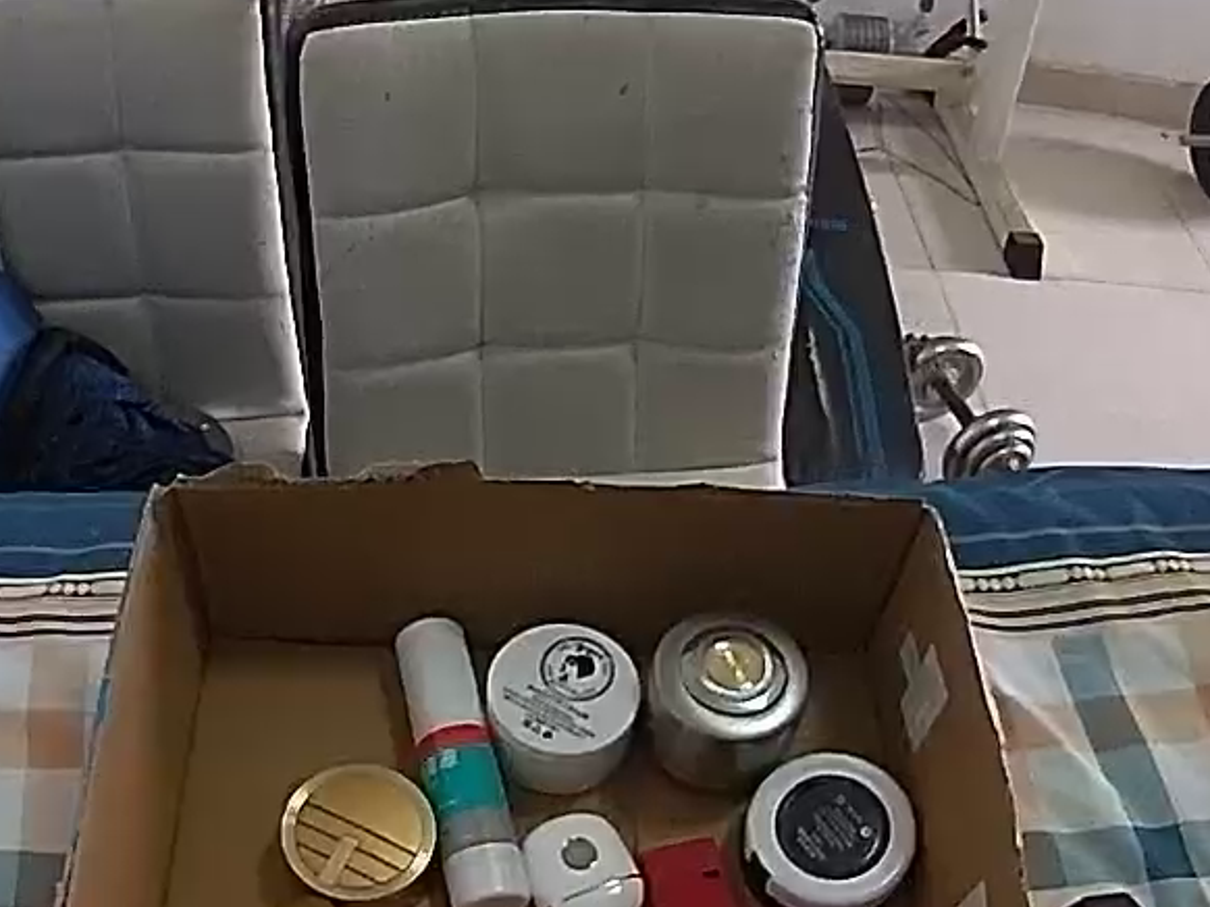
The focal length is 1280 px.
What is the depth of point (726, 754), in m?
0.523
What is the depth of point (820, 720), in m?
0.581
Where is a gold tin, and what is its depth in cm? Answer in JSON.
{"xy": [356, 839], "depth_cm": 50.3}
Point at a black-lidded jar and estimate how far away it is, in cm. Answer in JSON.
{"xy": [832, 831], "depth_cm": 51.3}
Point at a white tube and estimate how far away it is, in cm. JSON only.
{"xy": [456, 772], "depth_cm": 52.8}
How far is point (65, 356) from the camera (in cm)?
105.4
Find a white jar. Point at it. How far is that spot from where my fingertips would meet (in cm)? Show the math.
Where the fingertips would meet: at (508, 865), depth ≈ 13.1 cm
White jar: at (566, 706), depth ≈ 54.1 cm
Forward = object depth - fingertip depth = 54.1 - 13.1 = 41.0 cm
Right of the fingertips ≈ 2.4 cm
Down from the fingertips ≈ 3.9 cm
Straight-line distance = √(forward² + right² + down²) = √(41.0² + 2.4² + 3.9²) = 41.3 cm
